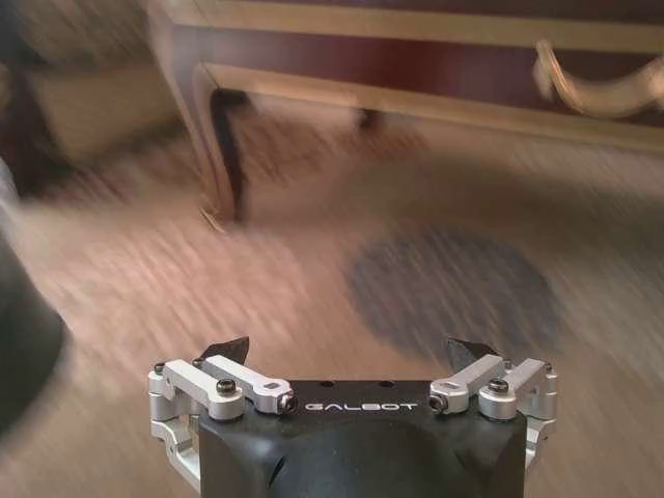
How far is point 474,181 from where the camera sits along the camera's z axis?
1076 mm

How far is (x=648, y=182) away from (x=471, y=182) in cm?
47.5

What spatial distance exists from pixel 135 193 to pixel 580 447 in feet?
3.422

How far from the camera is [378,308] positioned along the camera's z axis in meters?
0.685

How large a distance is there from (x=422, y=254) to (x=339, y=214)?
227 millimetres

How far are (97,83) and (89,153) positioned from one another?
187 mm

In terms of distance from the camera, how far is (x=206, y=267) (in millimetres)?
785

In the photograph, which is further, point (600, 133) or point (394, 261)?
point (394, 261)

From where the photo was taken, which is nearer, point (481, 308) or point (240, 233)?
point (481, 308)

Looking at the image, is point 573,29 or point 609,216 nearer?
point 573,29

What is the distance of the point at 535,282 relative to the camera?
739 millimetres

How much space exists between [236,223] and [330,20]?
19.48 inches

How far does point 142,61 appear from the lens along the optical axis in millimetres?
1167

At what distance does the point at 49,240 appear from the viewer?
872 mm

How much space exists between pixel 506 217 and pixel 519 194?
13.3cm

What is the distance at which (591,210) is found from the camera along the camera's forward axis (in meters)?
0.955

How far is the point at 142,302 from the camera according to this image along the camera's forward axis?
2.317 ft

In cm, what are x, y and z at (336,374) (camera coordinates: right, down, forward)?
(1.4, 17.3, 57.8)

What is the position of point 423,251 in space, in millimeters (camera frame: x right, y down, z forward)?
(196, -2, 821)

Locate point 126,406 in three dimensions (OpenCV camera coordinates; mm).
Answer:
(-269, 207, 541)

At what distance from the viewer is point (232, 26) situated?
609mm

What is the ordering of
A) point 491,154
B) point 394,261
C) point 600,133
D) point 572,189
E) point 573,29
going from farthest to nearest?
1. point 491,154
2. point 572,189
3. point 394,261
4. point 600,133
5. point 573,29

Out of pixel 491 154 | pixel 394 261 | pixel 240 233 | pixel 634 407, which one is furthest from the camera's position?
pixel 491 154
